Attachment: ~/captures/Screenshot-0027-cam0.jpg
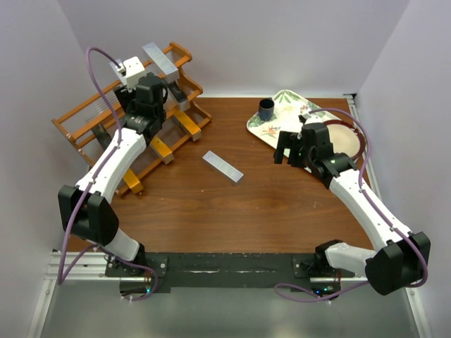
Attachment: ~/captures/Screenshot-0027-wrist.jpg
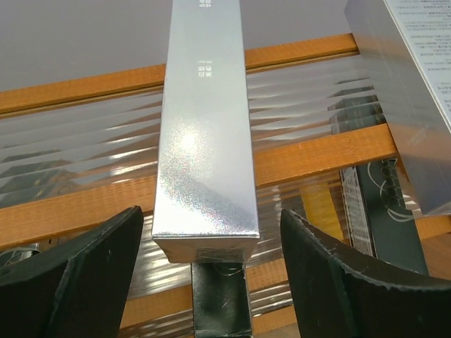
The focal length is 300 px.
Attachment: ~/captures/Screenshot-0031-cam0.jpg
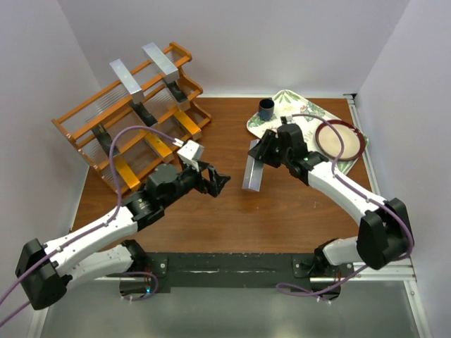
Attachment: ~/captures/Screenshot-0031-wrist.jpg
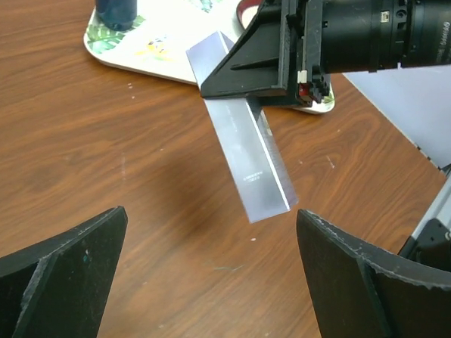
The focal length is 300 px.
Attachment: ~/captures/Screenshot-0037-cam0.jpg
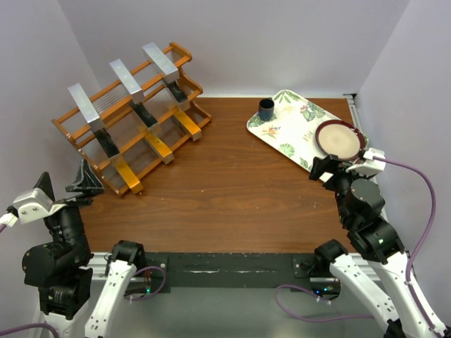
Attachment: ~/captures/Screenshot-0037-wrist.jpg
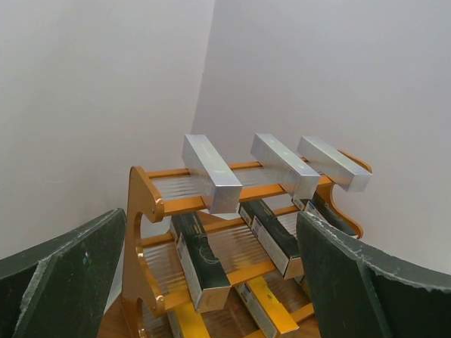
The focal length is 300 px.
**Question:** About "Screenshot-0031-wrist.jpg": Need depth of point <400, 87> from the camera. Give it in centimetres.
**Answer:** 63.3

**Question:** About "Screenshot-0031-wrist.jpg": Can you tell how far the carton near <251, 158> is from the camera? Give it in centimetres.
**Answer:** 25.3

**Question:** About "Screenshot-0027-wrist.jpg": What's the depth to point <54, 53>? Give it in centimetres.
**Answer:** 36.1

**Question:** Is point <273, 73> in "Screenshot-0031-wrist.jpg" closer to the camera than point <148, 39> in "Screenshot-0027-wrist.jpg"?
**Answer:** Yes.

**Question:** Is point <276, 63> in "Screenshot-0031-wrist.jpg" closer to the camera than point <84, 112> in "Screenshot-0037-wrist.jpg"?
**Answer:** Yes.

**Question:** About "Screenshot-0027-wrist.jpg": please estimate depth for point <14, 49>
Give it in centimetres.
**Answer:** 31.8

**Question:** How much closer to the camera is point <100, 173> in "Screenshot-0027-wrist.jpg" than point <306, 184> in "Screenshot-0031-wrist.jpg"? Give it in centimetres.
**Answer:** 29.9

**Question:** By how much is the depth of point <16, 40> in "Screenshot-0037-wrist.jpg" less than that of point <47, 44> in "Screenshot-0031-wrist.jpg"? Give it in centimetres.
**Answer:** 15.6

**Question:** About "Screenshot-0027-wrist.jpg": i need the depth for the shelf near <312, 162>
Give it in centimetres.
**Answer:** 16.6

